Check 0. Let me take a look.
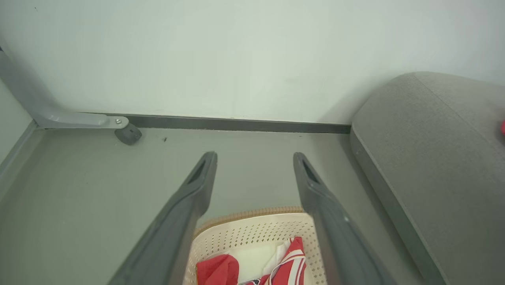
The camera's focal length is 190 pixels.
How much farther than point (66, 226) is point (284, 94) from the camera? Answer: ~18.4 cm
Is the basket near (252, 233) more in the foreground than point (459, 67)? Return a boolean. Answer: true
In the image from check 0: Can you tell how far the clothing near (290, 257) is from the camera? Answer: ~41.1 cm
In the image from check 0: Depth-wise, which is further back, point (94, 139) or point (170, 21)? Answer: point (94, 139)
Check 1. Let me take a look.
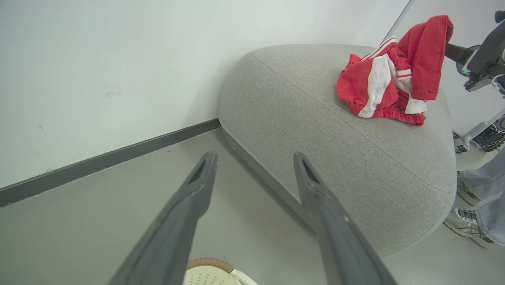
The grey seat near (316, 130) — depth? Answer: ~38.1 cm
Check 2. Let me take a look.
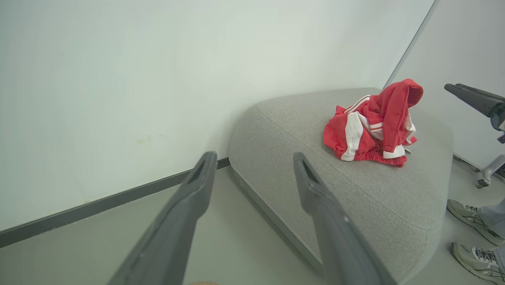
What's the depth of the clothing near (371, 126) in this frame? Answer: ~39.1 cm
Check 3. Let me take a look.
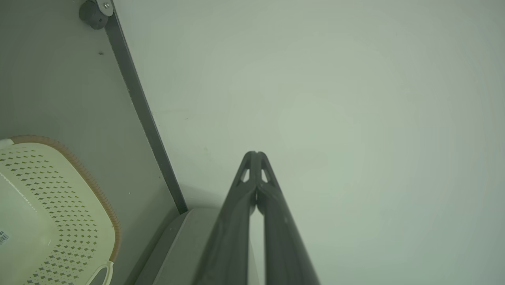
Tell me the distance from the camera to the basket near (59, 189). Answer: ~32.2 cm
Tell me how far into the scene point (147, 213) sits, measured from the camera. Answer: ~70.3 cm
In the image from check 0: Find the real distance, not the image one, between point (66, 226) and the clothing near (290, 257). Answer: ~48.7 cm
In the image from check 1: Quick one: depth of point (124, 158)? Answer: ~49.8 cm
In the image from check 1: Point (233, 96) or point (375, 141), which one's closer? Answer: point (375, 141)
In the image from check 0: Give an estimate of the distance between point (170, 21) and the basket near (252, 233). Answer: ~47.7 cm
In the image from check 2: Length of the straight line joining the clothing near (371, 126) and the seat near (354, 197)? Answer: ~15.1 cm
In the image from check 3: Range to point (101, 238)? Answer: ~38.6 cm
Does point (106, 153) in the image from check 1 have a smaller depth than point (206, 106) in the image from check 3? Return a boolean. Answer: true
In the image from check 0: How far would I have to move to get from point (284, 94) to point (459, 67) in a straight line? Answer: ~56.5 cm
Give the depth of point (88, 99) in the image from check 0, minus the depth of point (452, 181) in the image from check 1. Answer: 15.5 cm
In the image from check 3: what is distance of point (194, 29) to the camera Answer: ~50.6 cm
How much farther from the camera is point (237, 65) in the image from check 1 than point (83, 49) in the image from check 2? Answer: 16.3 cm
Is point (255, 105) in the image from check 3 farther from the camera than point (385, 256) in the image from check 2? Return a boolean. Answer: true
